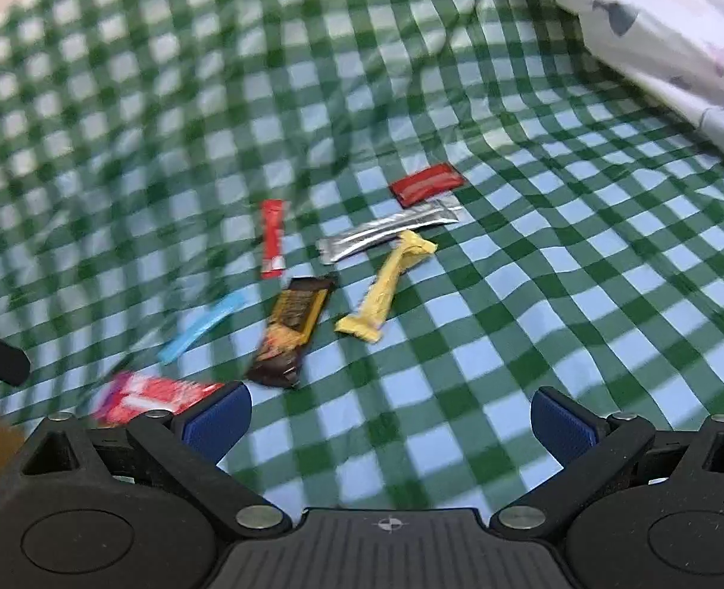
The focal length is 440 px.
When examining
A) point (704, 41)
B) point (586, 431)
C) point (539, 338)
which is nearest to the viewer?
point (586, 431)

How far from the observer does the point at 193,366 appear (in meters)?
0.40

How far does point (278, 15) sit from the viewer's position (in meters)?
0.46

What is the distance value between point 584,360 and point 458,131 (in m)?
0.36

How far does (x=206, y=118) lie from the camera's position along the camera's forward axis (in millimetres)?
468

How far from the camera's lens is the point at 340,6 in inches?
18.65

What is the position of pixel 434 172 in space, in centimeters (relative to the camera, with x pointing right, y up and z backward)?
(8.5, 14.4, -51.0)

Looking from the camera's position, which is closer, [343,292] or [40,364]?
[343,292]

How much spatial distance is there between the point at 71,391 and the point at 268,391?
0.826 feet

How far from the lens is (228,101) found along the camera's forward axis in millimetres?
472

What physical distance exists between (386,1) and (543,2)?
258 millimetres

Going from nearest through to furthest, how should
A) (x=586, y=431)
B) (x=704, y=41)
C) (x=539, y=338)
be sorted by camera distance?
(x=586, y=431)
(x=539, y=338)
(x=704, y=41)

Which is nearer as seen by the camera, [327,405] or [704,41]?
[327,405]

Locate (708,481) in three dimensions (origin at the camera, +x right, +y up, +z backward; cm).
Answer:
(5.6, -3.2, -5.2)

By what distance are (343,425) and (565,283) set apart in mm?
219

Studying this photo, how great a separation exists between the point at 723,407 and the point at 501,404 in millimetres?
170

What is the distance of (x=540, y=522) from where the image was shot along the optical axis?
0.06 m

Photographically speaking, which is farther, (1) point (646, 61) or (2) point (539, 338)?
(1) point (646, 61)

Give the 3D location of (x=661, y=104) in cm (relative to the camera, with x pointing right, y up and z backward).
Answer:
(45.6, 29.2, -52.5)

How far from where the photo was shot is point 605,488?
0.206 feet

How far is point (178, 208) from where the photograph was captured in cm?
48.7

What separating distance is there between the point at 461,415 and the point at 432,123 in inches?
15.24

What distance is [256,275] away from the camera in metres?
0.46
